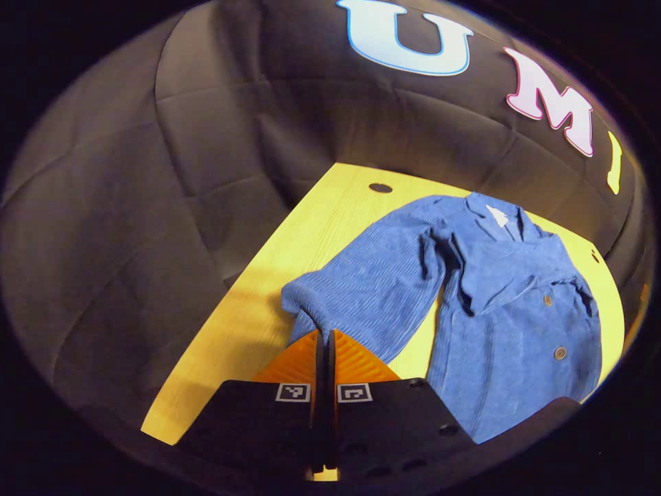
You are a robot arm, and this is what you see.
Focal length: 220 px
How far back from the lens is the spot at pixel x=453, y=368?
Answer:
0.16 m
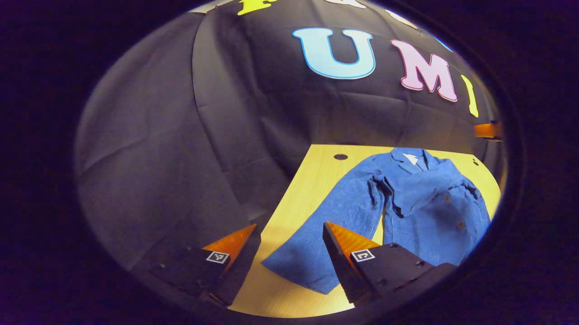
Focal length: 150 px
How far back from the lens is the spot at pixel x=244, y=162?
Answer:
0.65 m
